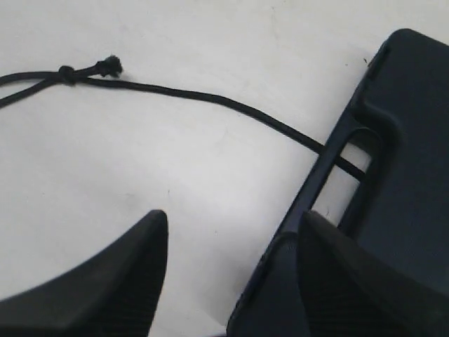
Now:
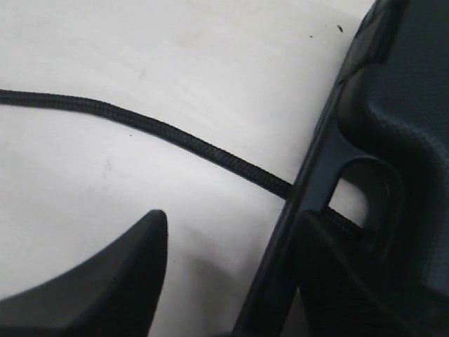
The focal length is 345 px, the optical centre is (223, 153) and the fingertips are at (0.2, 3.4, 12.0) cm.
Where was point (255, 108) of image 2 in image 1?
[308, 103]
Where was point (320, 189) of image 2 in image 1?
[335, 147]
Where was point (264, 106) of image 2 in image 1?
[313, 102]
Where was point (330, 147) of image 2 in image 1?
[344, 124]
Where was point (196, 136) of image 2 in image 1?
[273, 117]
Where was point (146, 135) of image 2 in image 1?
[247, 116]
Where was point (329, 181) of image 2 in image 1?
[341, 142]
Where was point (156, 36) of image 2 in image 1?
[255, 60]
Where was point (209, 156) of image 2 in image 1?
[280, 129]
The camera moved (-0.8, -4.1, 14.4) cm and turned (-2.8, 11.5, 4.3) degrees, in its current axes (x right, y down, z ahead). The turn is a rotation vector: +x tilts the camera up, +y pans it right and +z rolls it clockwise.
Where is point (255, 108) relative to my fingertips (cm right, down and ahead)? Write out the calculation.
Same point in image 1: (308, 103)
Lens distortion: small
With the camera's turn undone = (308, 103) rotated by (2.8, -11.5, -4.3) degrees = (233, 84)
Parallax in y = 84 − 108 = -24 px
Pixels from centre = 84 − 153 = -69 px
Depth = (focal length × move down − pixels from centre × move ahead) ÷ parallax = (345 × (-4.1) − (-69) × 14.4) ÷ (-24) = (-1414.5 − (-993.6)) ÷ (-24) = -420.9 ÷ (-24) = 17.5 cm
Right of the camera = (x − centre x) × depth ÷ focal length = (255 − 223) × 17.5 ÷ 345 = 1.6 cm
Down from the camera = (y − centre y) × depth ÷ focal length = (108 − 153) × 17.5 ÷ 345 = -2.3 cm
Offset = (right, down, depth) − fingertips = (1.6, -2.3, 17.5) − (0.2, 3.4, 12.0) = (1.4, -5.7, 5.5) cm
If I closed now, would that point be between the fingertips? no
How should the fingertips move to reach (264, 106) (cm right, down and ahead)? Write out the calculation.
Same point in image 1: (313, 102)
Lens distortion: small
With the camera's turn undone = (313, 102) rotated by (2.8, -11.5, -4.3) degrees = (238, 82)
Parallax in x = 238 − 264 = -26 px
Pixels from centre = 238 − 223 = 15 px
Depth = (focal length × move right − pixels from centre × move ahead) ÷ parallax = (345 × (-0.8) − 15 × 14.4) ÷ (-26) = (-276 − 216) ÷ (-26) = -492 ÷ (-26) = 18.9 cm
Right of the camera = (x − centre x) × depth ÷ focal length = (264 − 223) × 18.9 ÷ 345 = 2.2 cm
Down from the camera = (y − centre y) × depth ÷ focal length = (106 − 153) × 18.9 ÷ 345 = -2.6 cm
Offset = (right, down, depth) − fingertips = (2.2, -2.6, 18.9) − (0.2, 3.4, 12.0) = (2.0, -6.0, 6.9) cm
If I closed now, would that point be between the fingertips? no
